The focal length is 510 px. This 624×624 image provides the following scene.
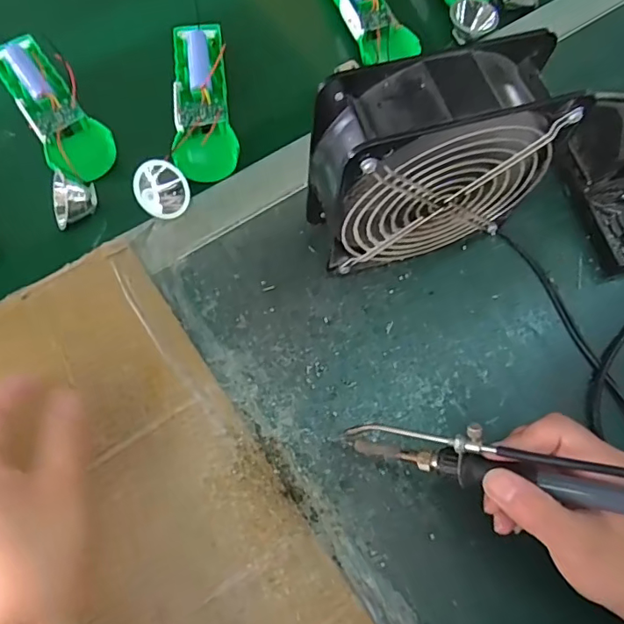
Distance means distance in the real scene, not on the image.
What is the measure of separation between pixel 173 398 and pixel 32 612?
147mm

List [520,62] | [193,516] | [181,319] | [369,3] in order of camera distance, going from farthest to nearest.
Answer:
[369,3] → [181,319] → [193,516] → [520,62]

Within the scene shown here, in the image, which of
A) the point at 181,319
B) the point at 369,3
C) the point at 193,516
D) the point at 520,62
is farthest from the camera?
the point at 369,3

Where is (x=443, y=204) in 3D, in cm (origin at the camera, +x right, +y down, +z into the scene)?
(8.3, -6.8, 32.7)

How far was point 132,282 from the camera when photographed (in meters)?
0.37

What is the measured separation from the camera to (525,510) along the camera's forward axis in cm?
26.3

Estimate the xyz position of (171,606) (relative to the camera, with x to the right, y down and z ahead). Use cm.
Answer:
(-8.4, 17.5, 30.4)

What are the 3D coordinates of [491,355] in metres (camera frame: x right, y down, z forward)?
(0.131, 0.032, 0.377)

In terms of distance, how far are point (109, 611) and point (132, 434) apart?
0.335 feet

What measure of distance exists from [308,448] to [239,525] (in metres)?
0.07

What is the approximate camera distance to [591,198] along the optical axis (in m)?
0.40

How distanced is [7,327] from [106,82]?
577mm

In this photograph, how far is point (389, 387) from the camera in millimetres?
364

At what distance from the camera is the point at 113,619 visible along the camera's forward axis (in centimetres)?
29.8

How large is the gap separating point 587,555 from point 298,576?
161mm

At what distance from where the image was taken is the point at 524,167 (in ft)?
1.03

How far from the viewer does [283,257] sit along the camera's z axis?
15.42 inches

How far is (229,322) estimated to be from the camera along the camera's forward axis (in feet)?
1.22

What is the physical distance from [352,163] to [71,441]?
206mm

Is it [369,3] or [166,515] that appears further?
[369,3]

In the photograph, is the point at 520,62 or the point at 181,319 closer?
the point at 520,62

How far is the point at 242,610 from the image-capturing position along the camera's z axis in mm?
306
